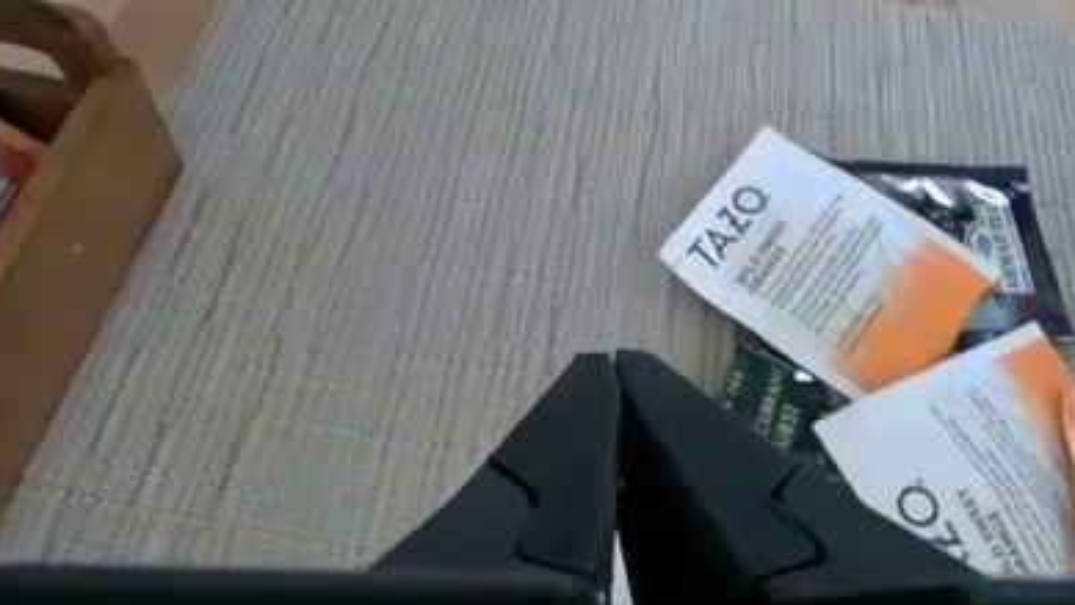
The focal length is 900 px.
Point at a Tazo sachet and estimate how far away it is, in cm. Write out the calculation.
Pixel: (802, 255)
Endpoints: (710, 193), (949, 348)
Size in the image = sqrt((949 - 710)^2 + (348 - 193)^2) = 285 px
True size ≈ 8.1 cm
Distance from the camera = focal length * true size / size in the image = 900 * 8.1 / 285 = 25.6 cm
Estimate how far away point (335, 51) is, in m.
0.31
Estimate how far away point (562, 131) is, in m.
0.30
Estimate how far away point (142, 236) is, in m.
0.27
